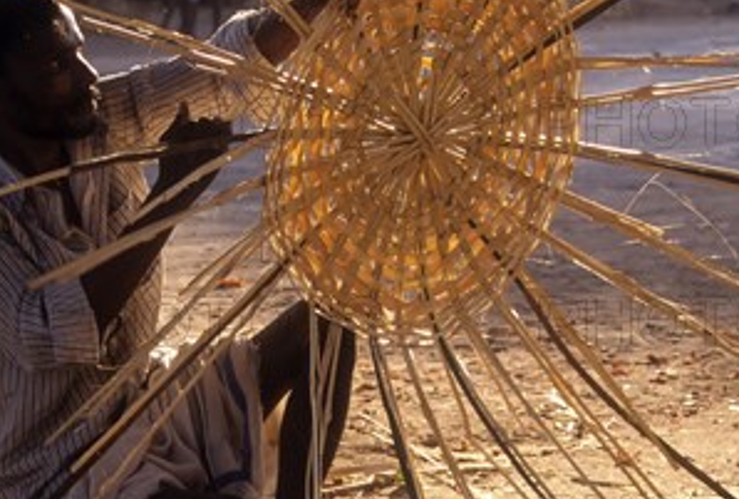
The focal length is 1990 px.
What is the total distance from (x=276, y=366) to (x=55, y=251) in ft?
1.44

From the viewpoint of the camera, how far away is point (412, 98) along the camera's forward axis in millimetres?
2711

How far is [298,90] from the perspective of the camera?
2.63 m

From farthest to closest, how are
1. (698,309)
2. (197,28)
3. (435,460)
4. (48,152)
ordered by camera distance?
(197,28) > (698,309) > (435,460) > (48,152)

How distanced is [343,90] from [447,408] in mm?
2092

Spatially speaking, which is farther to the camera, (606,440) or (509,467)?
(509,467)

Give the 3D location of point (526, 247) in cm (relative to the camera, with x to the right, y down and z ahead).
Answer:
(22, 0, 273)

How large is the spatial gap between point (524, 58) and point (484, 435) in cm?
182

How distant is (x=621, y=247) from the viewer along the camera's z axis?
6.93 m

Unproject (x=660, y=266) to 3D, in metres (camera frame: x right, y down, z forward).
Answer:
(0.95, 0.06, 6.51)

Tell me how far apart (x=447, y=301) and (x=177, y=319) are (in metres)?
0.42

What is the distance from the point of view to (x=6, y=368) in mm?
3269

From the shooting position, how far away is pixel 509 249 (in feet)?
9.01

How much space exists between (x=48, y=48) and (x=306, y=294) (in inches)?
24.8

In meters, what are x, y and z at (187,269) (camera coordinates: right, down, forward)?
(-0.59, 0.06, 6.41)

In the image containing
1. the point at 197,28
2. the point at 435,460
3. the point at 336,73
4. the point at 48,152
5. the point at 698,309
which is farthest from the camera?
the point at 197,28

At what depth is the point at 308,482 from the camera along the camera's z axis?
314cm

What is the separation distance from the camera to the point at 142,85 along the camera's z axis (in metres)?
3.42

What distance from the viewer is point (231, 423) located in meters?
3.41

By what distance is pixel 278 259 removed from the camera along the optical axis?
2.69 m

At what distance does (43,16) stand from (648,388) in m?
2.29

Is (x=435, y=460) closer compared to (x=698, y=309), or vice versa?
(x=435, y=460)

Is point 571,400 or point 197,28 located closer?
point 571,400
